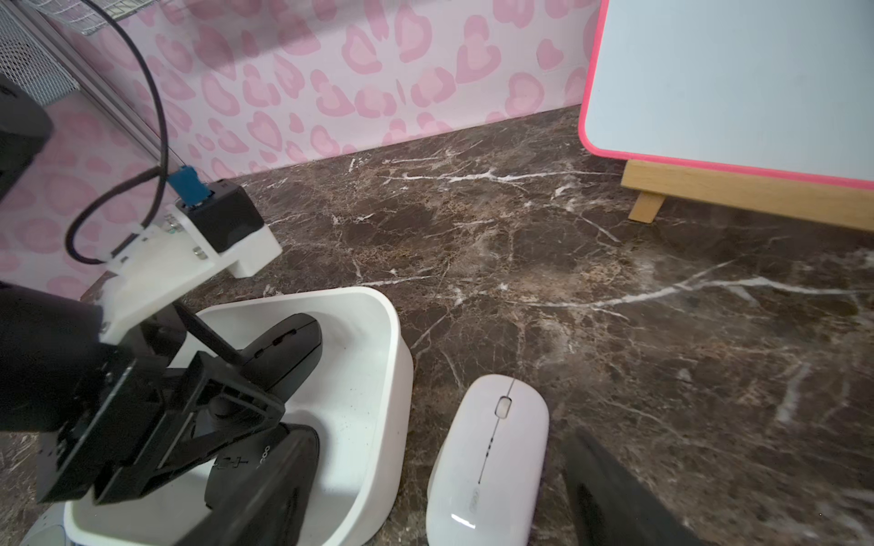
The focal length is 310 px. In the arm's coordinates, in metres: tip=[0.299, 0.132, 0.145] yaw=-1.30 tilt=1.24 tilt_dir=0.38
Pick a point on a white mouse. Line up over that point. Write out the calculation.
White mouse: pixel (491, 454)
Spot straight below the gripper: (493, 507)
Error right in the image ≈ 0.002 m
Error up in the image ≈ 0.023 m
Image right, in the arm's axes = (cos(yaw), sin(yaw)) = (cos(-1.30), sin(-1.30)) = (0.267, -0.964)
Image up, in the arm's axes = (-sin(yaw), cos(yaw)) = (0.964, 0.267)
Move = error right × image right + error up × image up = 0.002 × (0.267, -0.964) + 0.023 × (0.964, 0.267) = (0.023, 0.004) m
Goal = tip + move = (0.299, 0.132) + (0.023, 0.004) = (0.322, 0.136) m
Length of the move = √(0.023² + 0.004²) = 0.023 m
Already lined up (within 0.02 m)? 0.023 ≥ 0.02, so no
